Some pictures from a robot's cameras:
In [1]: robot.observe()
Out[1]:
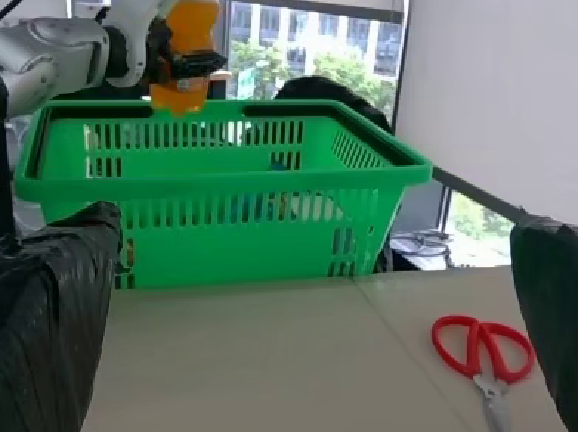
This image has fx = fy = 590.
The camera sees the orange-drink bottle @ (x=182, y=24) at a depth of 47.5cm.
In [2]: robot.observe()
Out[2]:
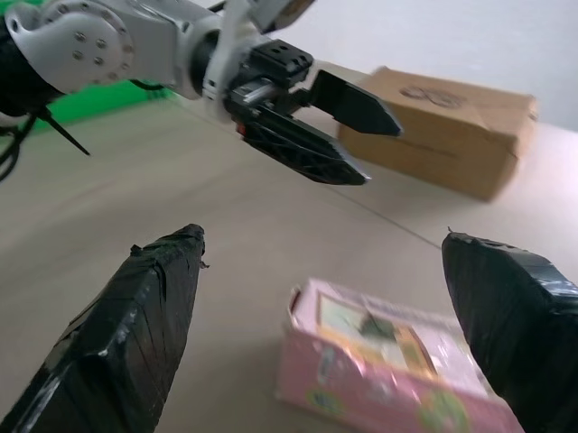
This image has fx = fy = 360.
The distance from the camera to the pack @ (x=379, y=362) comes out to 18.9cm.
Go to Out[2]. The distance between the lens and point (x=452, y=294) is 9.6cm.
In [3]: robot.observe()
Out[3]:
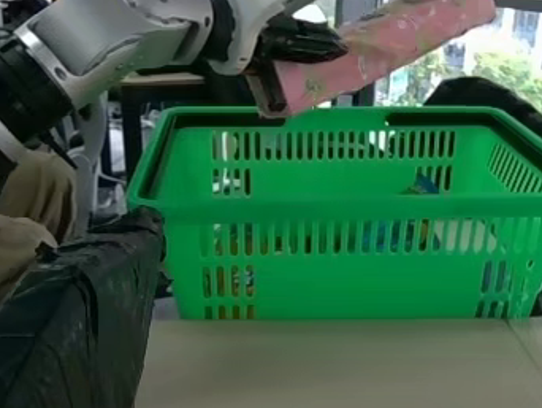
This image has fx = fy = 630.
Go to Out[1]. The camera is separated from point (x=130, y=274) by 53.5cm.
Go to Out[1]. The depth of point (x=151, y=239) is 52.1cm.
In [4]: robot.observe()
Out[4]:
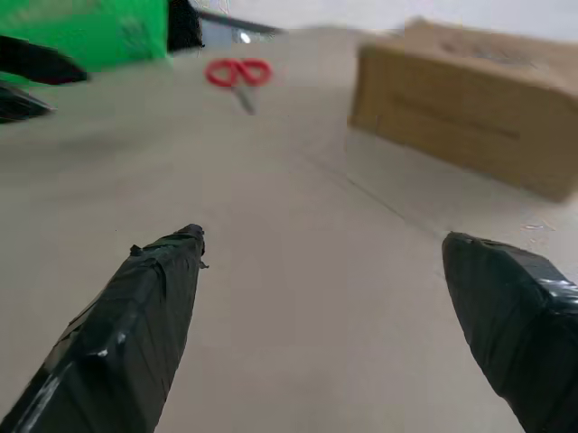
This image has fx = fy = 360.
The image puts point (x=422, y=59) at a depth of 32.2cm.
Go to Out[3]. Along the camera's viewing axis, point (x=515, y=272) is 53.5cm out.
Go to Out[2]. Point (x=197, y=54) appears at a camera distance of 23.7cm.
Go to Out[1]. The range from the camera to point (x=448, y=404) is 44.8cm.
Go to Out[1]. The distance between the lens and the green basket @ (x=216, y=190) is 49.0cm.
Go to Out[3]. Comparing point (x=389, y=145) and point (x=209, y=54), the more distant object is point (x=389, y=145).
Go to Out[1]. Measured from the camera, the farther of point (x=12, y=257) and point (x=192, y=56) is point (x=192, y=56).
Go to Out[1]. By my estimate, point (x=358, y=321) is 54.6cm from the camera.
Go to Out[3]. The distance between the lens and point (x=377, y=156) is 75.0cm.
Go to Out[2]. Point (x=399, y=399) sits 19.1cm from the camera.
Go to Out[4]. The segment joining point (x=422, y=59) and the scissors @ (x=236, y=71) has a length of 30.3cm.
